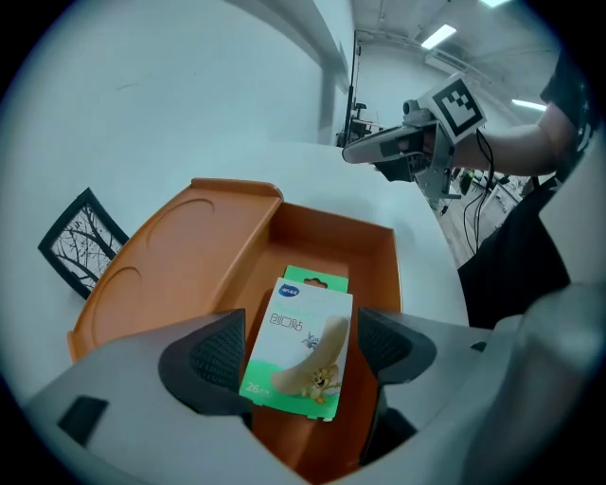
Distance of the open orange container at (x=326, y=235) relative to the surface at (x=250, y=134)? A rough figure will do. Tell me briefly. Around 60 cm, point to point.
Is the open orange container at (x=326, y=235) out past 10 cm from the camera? yes
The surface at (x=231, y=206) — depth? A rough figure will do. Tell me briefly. 14 cm.
